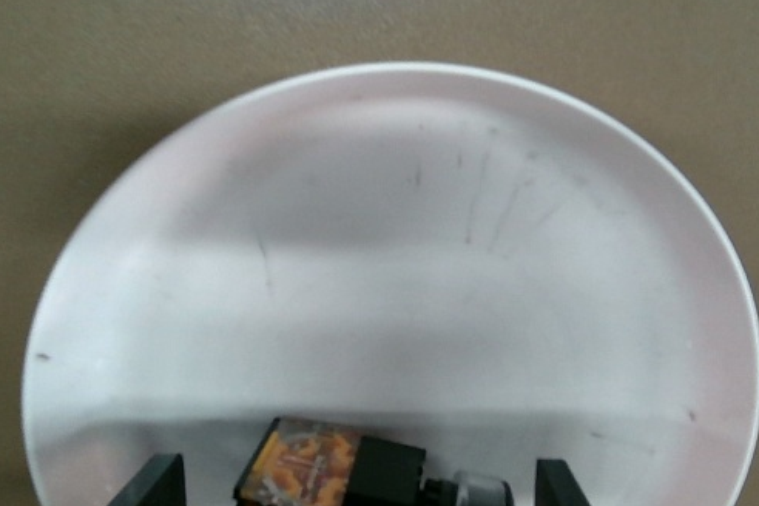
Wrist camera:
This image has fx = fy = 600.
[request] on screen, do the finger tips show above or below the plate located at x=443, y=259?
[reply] Below.
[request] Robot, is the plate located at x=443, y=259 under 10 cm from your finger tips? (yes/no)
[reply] Yes.
